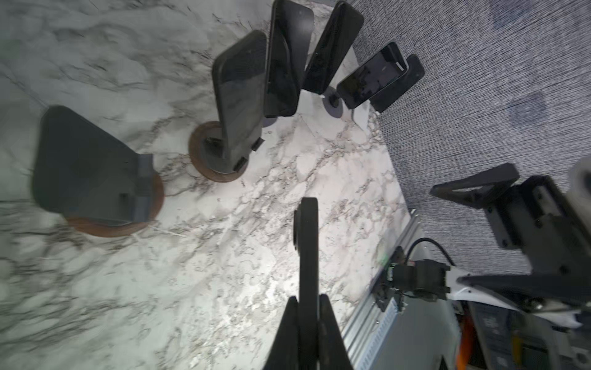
Tell me the width of the phone located at x=382, y=70 in the real world. I need it in centimetres. Number only.
=> 6.6
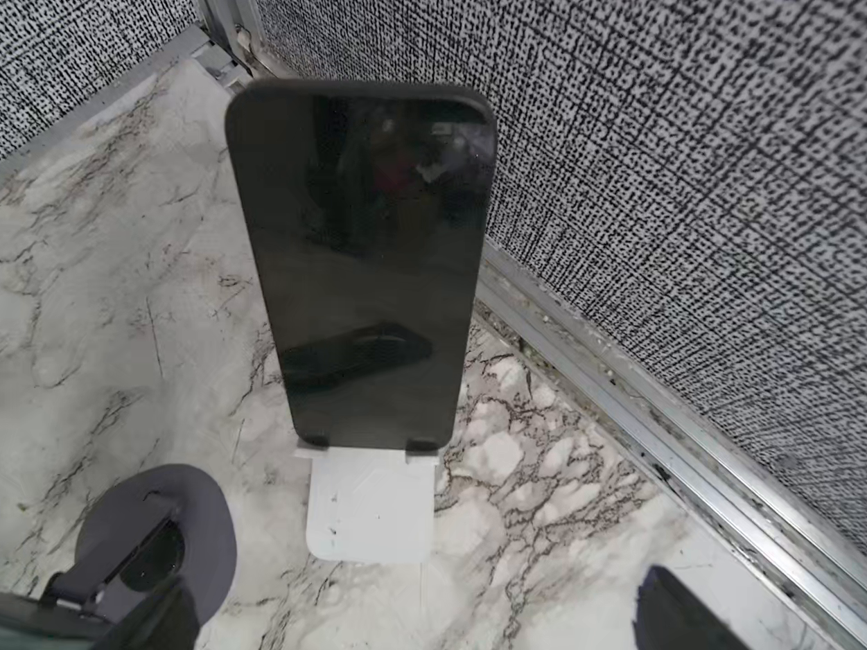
Tell me the width of the black phone in the real world. I need it in centimetres. Number only.
=> 6.9
